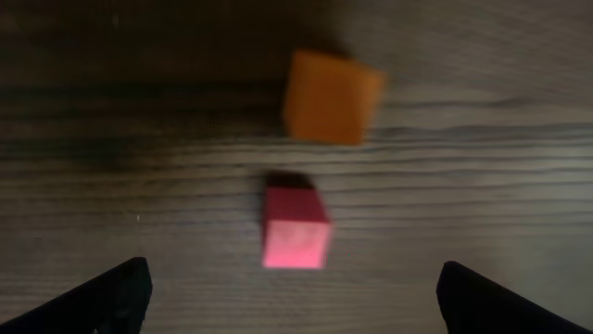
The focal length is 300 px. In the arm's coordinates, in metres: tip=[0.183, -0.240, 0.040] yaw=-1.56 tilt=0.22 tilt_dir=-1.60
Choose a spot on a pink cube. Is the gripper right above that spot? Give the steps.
Pink cube: at (296, 232)
Going straight down, the gripper lands at: (279, 224)
Gap right in the picture ~ 0.006 m
Gap up in the picture ~ -0.004 m
Picture right, in the arm's axes = (cos(yaw), sin(yaw)) = (cos(-1.56), sin(-1.56)) = (0.011, -1.000)
Picture up, in the arm's axes = (-sin(yaw), cos(yaw)) = (1.000, 0.011)
Move = gap right * picture right + gap up * picture up = 0.006 * (0.011, -1.000) + (-0.004) * (1.000, 0.011) = (-0.004, -0.006) m
New position = tip + move = (0.183, -0.240) + (-0.004, -0.006) = (0.179, -0.246) m
Length of the move = sqrt((-0.004)**2 + (-0.006)**2) = 0.007 m
Lined up (within 0.02 m)? 0.007 < 0.02, so yes
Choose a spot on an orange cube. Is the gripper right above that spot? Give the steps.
Orange cube: at (332, 96)
Going straight down, the gripper lands at: (279, 224)
Gap right in the picture ~ 0.019 m
Gap up in the picture ~ 0.052 m
Picture right, in the arm's axes = (cos(yaw), sin(yaw)) = (cos(-1.56), sin(-1.56)) = (0.011, -1.000)
Picture up, in the arm's axes = (-sin(yaw), cos(yaw)) = (1.000, 0.011)
Move = gap right * picture right + gap up * picture up = 0.019 * (0.011, -1.000) + 0.052 * (1.000, 0.011) = (0.052, -0.018) m
New position = tip + move = (0.183, -0.240) + (0.052, -0.018) = (0.235, -0.258) m
Length of the move = sqrt(0.052**2 + (-0.018)**2) = 0.055 m
Lined up (within 0.02 m)? 0.055 >= 0.02, so no
